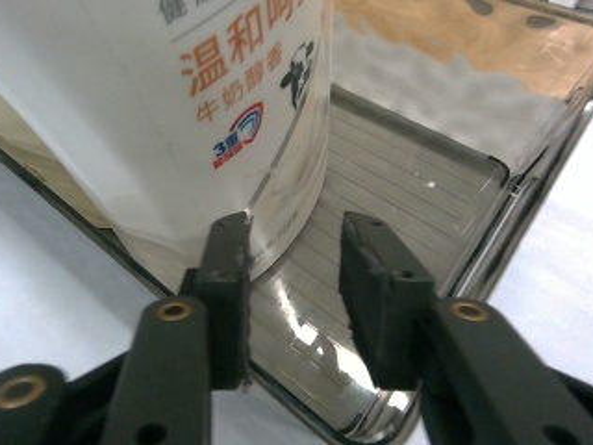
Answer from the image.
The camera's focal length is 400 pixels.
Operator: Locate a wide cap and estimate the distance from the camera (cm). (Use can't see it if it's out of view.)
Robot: can't see it
